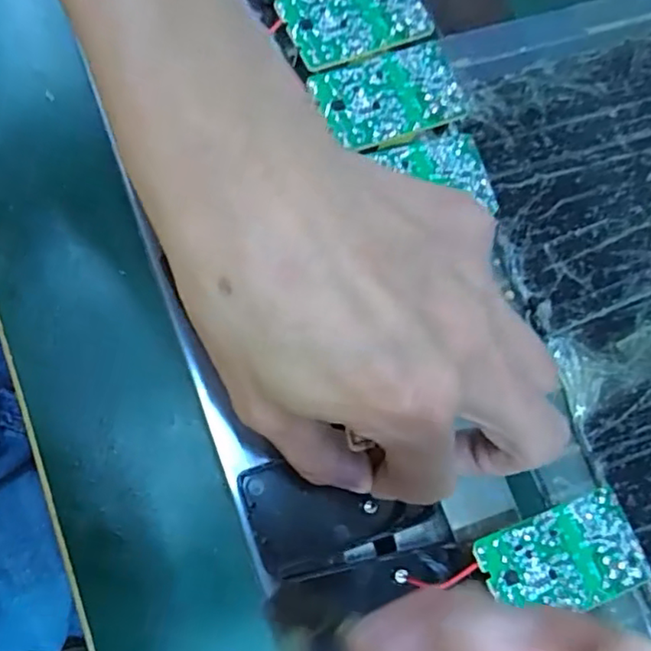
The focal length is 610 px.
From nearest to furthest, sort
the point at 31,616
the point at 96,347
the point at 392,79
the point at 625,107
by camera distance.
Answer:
the point at 392,79 → the point at 96,347 → the point at 31,616 → the point at 625,107

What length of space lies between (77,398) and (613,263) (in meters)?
0.297

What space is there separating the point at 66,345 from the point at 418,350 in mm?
218

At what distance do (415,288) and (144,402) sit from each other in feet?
0.629

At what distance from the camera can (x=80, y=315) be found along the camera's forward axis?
0.319 meters

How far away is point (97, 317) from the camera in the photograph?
32.2 centimetres

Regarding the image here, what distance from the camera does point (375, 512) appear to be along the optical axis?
0.253 m

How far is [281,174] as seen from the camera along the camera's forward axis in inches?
6.76

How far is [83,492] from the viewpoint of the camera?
0.288 metres

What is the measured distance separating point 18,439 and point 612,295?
0.386 m

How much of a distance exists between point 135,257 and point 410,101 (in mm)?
160

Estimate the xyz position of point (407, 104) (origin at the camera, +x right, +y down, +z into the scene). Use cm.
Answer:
(3.2, -9.2, 28.3)

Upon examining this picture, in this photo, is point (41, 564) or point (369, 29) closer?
point (369, 29)

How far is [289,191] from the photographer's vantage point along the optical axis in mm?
171

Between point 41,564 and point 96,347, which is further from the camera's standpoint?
point 41,564

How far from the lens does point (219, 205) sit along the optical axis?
0.166m

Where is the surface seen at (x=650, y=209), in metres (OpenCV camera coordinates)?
(0.176, -0.060, 0.377)

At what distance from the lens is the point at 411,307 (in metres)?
0.171

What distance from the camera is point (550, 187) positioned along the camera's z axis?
0.369m

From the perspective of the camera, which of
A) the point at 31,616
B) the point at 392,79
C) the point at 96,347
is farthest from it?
the point at 31,616

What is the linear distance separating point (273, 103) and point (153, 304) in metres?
0.180

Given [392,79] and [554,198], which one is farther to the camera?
[554,198]

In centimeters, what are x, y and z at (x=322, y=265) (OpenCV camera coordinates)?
(-0.2, -1.5, 16.9)
